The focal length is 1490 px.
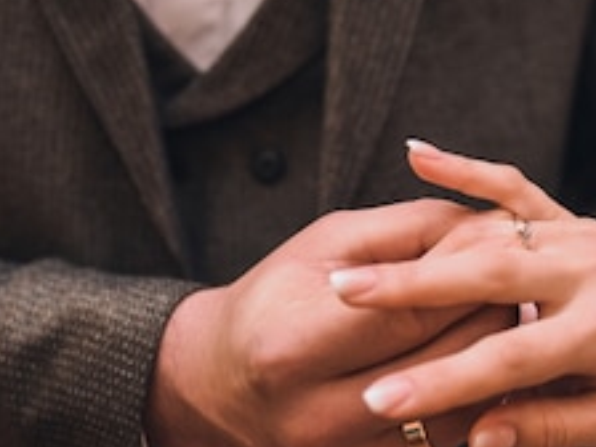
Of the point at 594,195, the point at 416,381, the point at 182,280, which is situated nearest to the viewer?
the point at 416,381

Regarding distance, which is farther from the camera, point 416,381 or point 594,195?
point 594,195

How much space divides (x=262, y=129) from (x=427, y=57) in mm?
128

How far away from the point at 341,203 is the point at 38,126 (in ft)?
0.70

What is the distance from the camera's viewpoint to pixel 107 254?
42.1 inches

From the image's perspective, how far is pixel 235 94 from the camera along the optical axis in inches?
40.8

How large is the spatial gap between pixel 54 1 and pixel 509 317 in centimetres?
37

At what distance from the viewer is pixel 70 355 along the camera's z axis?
37.9 inches

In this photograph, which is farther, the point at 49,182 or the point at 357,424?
the point at 49,182

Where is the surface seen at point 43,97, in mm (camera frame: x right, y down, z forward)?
(-172, -87, 1033)

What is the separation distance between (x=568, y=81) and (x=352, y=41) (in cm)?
19

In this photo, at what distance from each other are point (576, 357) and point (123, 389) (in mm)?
279

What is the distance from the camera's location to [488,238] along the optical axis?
905mm

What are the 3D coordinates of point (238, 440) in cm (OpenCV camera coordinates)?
(-3, 13, 92)

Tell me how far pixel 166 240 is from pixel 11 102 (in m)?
0.14

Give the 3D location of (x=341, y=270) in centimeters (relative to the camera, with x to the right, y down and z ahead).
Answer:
(3, 3, 87)

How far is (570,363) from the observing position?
90 centimetres

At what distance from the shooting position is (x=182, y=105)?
104 cm

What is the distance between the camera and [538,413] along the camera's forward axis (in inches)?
36.7

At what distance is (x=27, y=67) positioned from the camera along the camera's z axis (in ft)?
3.37

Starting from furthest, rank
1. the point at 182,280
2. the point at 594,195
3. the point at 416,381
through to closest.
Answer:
the point at 594,195 → the point at 182,280 → the point at 416,381

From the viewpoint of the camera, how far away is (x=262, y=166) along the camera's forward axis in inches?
42.0

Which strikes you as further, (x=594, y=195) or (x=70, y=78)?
(x=594, y=195)
